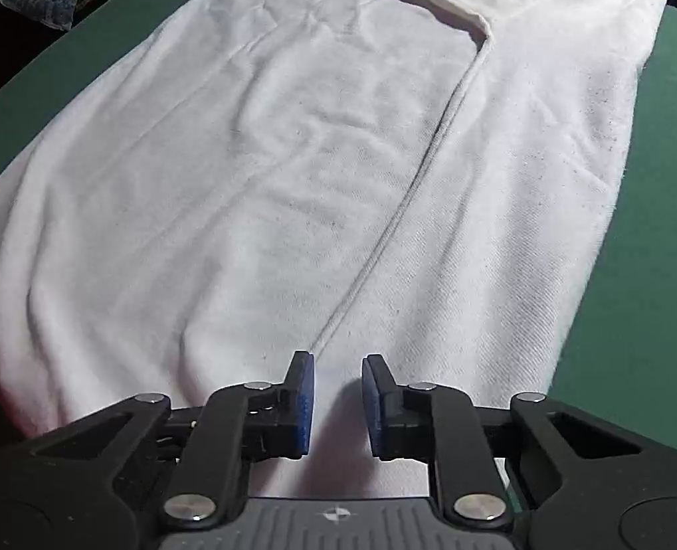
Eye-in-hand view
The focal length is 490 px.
depth from camera for the surface at x=371, y=183
23.3 centimeters.
Measure how far the surface at x=371, y=183 and the surface at x=336, y=236 are from each other.
3.4 centimeters.
Give me the range from the camera to the surface at x=324, y=177.
23.9 centimeters.
Tell me how far into the scene the surface at x=336, y=236 sits, measured from the camera.
22.0 centimeters.
